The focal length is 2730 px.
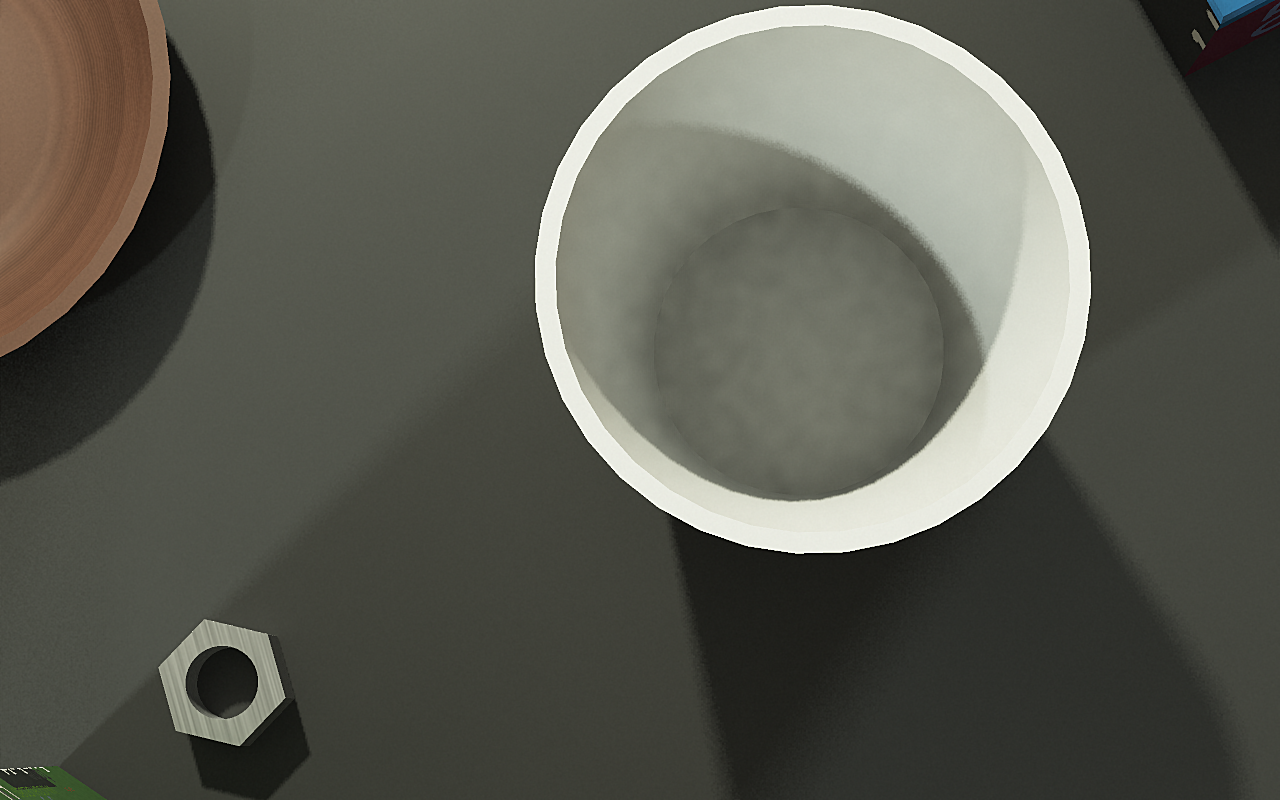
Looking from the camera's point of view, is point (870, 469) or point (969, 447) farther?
point (870, 469)

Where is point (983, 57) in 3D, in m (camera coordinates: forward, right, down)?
(0.479, 0.060, -0.060)

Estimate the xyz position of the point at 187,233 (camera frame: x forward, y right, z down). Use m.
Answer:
(0.480, -0.079, -0.029)

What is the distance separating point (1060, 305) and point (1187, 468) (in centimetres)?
8.5

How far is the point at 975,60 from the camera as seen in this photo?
1.297ft

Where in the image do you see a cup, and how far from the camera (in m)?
(812, 279), 0.471 m

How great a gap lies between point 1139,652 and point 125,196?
0.19 metres

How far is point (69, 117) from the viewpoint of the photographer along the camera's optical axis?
1.569ft

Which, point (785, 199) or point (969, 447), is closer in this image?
point (969, 447)

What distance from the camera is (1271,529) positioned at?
467 mm

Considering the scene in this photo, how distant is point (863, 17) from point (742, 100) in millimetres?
31

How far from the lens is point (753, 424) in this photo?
0.47m

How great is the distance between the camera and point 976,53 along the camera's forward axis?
47.9 cm

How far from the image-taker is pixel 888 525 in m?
0.39

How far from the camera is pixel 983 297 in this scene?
44.0cm

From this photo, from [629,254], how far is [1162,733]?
0.404 ft

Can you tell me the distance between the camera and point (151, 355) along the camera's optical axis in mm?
477

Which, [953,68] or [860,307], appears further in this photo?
[860,307]
